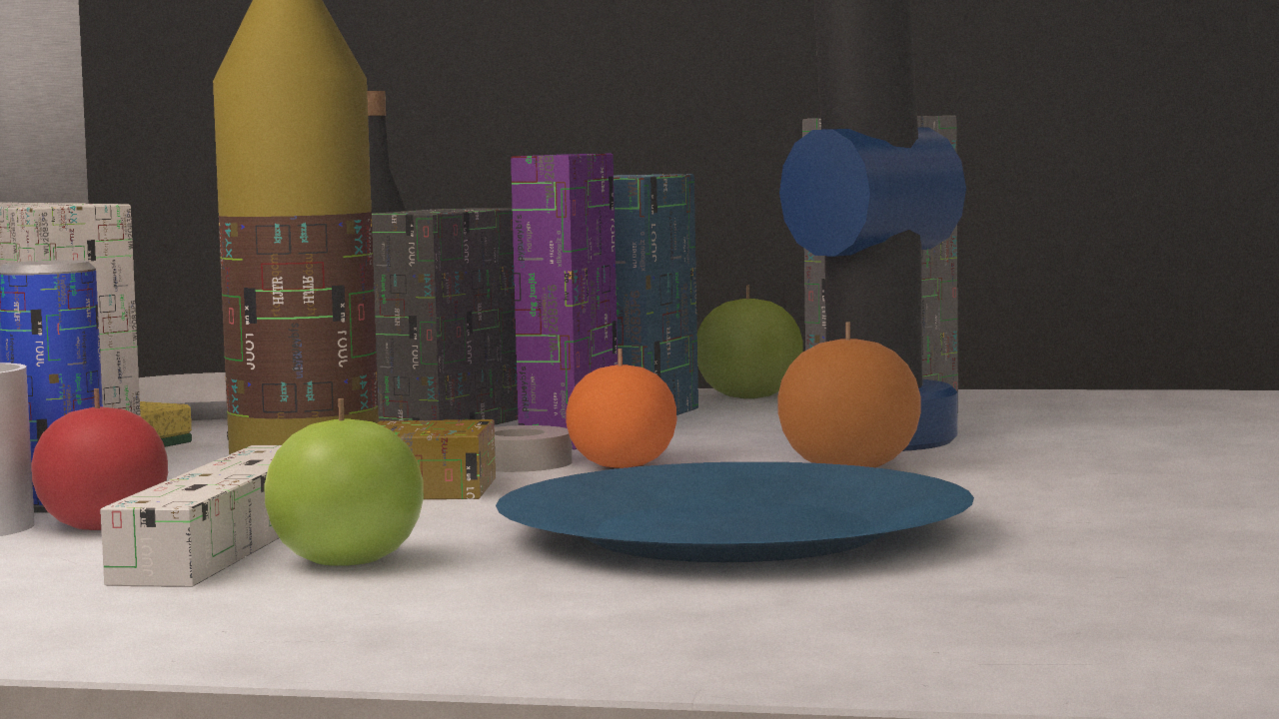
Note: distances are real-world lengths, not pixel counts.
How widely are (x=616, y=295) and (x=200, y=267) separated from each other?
1.951 ft

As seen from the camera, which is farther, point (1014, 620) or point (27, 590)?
point (27, 590)

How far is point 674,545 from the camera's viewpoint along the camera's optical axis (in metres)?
0.943

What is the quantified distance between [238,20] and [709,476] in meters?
0.880

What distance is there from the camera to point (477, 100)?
180.0 cm

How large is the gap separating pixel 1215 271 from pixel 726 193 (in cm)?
40.1

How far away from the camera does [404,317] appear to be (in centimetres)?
140.2

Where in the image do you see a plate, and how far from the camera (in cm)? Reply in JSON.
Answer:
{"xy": [734, 508], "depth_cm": 108.4}

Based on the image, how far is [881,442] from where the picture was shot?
1192mm

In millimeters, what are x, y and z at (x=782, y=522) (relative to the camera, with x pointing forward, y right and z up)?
(1042, 71, -81)

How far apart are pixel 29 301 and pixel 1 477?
0.105m

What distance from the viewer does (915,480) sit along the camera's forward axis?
1.084 metres

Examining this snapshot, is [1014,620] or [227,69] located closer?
[1014,620]

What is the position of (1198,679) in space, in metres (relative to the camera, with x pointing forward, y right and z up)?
(0.746, 0.197, -0.113)

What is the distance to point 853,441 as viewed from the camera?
1.188 metres

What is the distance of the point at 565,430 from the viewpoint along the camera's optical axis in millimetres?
1279

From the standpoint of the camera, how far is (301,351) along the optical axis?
3.928ft

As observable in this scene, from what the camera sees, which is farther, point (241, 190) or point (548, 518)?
point (241, 190)
